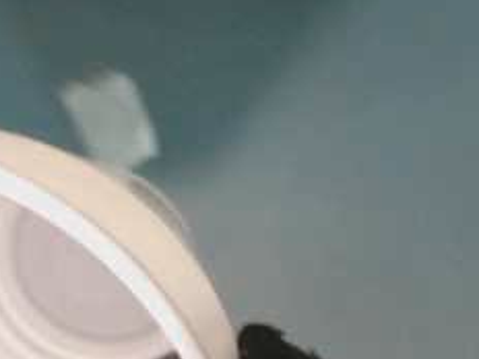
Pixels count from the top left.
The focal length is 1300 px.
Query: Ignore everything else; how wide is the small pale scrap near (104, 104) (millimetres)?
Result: around 13 mm
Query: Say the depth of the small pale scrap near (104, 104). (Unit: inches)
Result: around 9.0 in
